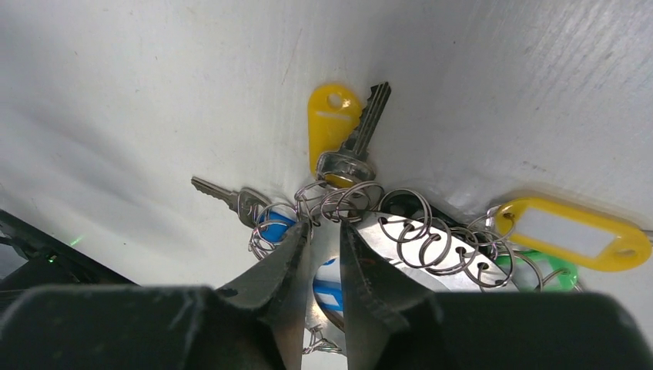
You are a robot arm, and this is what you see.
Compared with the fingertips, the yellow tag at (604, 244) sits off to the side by 4.0 inches right.
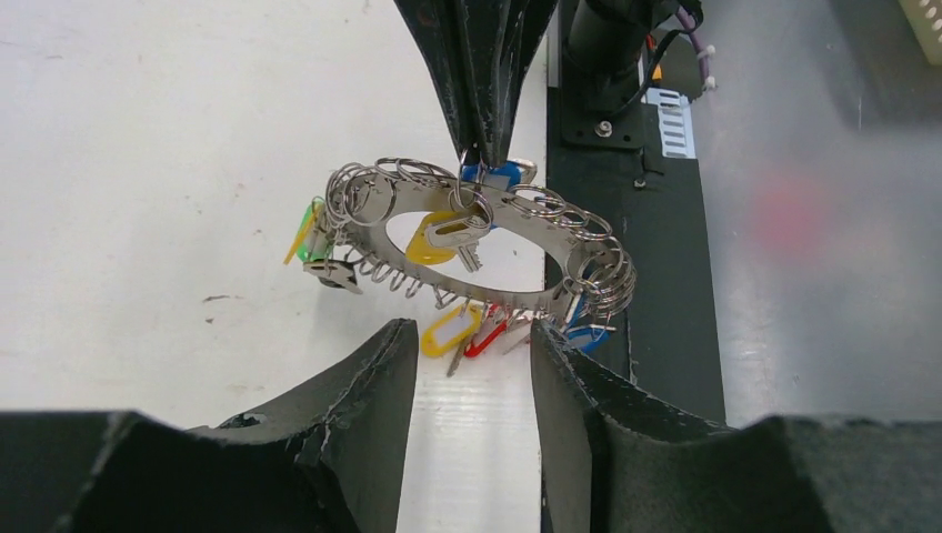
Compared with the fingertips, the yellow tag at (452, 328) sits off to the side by 0.6 inches left.
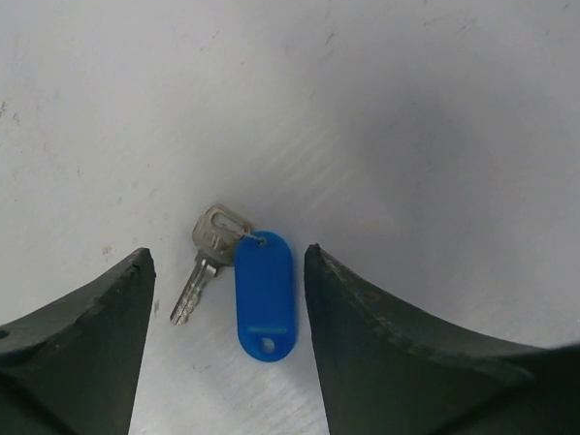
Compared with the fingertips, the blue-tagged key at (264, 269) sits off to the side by 0.5 inches right.
